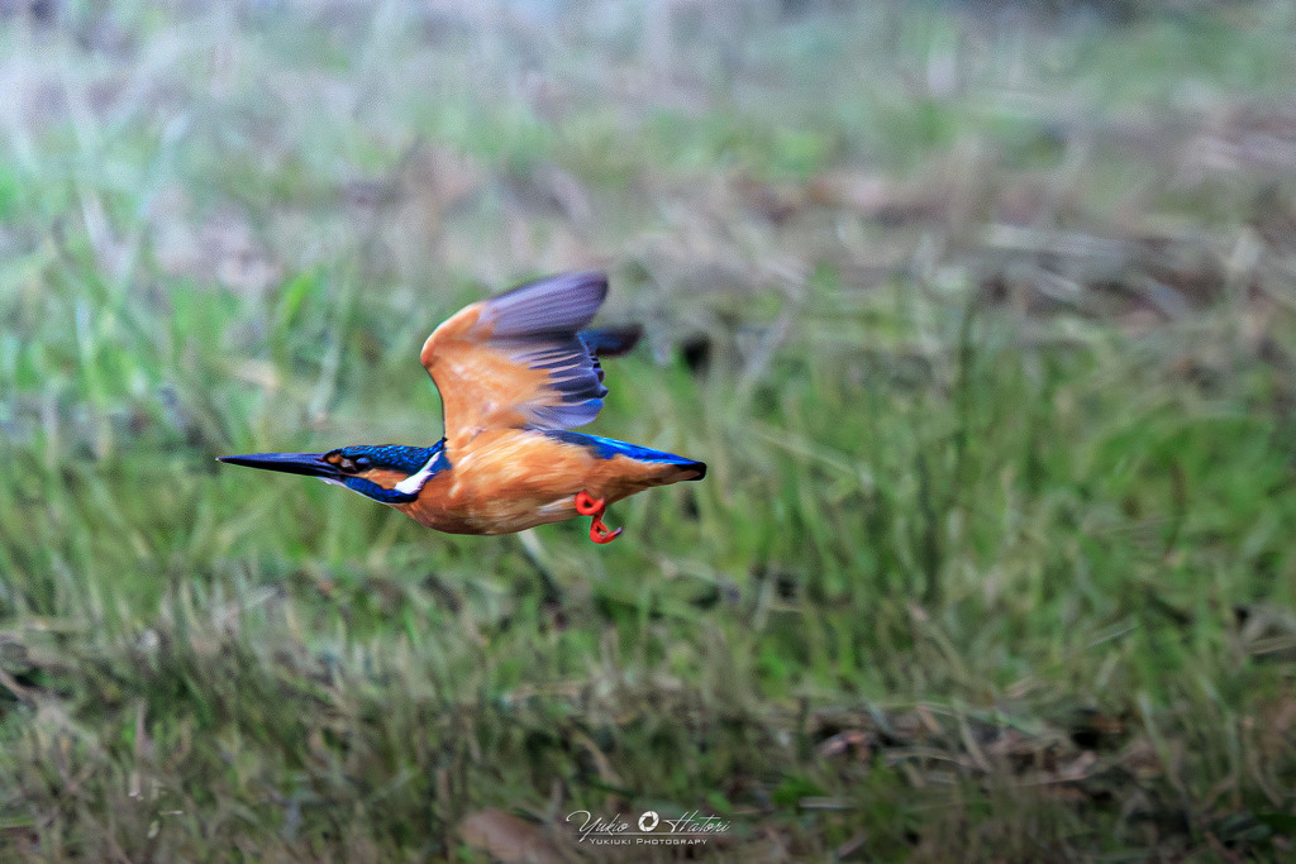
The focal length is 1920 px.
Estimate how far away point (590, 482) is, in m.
0.63
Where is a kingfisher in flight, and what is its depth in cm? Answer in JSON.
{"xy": [506, 421], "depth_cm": 65.7}
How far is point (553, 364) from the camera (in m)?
0.66
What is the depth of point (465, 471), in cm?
63.1
